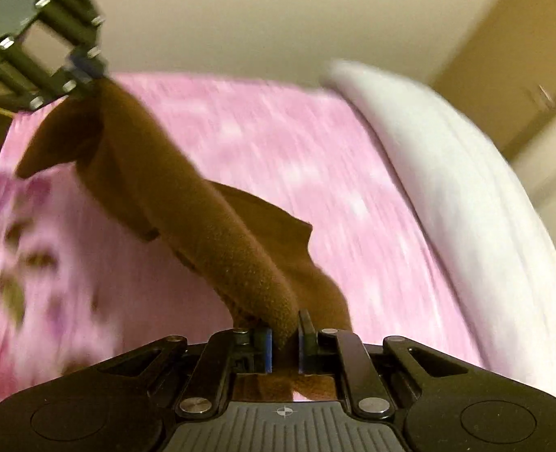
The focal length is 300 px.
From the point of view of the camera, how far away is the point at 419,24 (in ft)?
4.677

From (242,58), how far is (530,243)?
1.480 metres

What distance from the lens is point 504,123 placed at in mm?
1466

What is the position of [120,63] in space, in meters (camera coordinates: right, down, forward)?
(-0.758, -0.791, 1.155)

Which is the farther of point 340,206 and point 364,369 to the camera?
point 340,206

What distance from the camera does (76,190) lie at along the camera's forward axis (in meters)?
0.349

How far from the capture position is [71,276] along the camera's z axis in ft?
0.958

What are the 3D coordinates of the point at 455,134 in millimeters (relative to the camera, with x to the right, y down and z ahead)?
(450, -243, 655)

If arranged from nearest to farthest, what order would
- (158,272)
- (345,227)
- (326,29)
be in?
(158,272), (345,227), (326,29)

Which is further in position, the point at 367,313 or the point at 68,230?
the point at 367,313

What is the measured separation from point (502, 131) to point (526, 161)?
0.850 ft

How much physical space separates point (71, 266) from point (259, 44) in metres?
1.446

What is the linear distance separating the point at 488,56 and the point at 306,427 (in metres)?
2.344

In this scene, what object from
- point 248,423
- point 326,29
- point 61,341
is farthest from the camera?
point 326,29

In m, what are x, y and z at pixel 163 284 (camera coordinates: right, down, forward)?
(-0.136, 0.068, 0.336)

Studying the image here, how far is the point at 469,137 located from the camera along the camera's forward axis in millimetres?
675

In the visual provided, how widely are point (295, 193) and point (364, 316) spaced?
23.3cm

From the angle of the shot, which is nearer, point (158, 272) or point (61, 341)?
point (61, 341)

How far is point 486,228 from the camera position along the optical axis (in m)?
0.505

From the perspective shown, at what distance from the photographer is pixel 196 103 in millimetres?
551

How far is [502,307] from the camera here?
42.0 cm

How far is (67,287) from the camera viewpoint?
11.14 inches

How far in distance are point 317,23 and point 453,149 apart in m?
1.157
